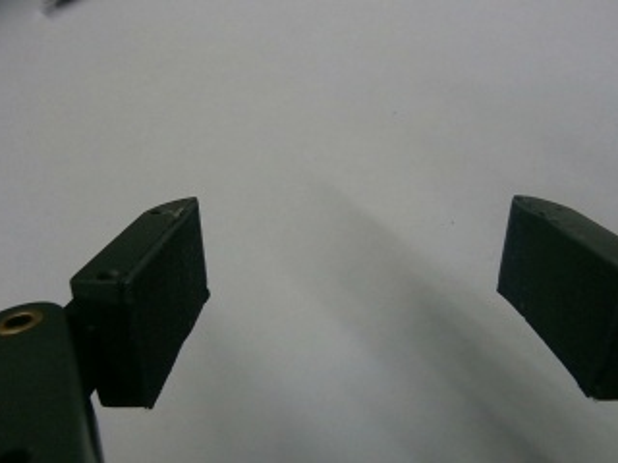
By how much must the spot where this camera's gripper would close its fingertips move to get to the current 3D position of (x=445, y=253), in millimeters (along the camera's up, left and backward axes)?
(-1, -36, -36)

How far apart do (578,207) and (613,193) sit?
0.013m

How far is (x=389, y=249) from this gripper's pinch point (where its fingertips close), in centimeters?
4.6

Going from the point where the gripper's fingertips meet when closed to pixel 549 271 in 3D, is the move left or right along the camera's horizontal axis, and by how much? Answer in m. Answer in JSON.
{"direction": "right", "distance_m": 0.038}

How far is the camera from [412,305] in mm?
143

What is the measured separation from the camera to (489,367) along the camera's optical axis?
5.00 inches

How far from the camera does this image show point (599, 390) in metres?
0.075

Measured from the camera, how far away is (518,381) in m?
0.123

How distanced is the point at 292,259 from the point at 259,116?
7.8 centimetres

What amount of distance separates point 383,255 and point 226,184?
0.079 m

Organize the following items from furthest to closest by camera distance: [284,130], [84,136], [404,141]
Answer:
1. [84,136]
2. [284,130]
3. [404,141]

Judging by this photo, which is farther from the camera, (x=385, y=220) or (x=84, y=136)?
(x=84, y=136)

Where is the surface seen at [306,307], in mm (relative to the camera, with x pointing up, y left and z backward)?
(-28, 1, -153)

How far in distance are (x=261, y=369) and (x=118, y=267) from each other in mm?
88

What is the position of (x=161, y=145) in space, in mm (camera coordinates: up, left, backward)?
(43, 73, -211)

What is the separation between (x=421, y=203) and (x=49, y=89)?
0.238m

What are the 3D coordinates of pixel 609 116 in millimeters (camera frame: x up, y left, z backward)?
(43, -113, -153)

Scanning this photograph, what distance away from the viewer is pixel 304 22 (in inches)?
8.80

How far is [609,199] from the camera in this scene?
5.47 inches

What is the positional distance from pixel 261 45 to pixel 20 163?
148 mm

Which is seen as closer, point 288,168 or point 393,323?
point 393,323

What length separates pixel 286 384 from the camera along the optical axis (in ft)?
0.468

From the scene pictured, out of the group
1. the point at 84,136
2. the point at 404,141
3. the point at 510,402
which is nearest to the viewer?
the point at 510,402

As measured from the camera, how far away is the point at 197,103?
0.218 meters

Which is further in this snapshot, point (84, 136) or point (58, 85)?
point (58, 85)

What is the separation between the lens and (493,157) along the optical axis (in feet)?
0.522

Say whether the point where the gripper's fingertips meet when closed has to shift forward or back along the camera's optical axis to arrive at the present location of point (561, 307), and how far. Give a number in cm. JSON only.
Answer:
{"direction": "back", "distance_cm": 2.9}
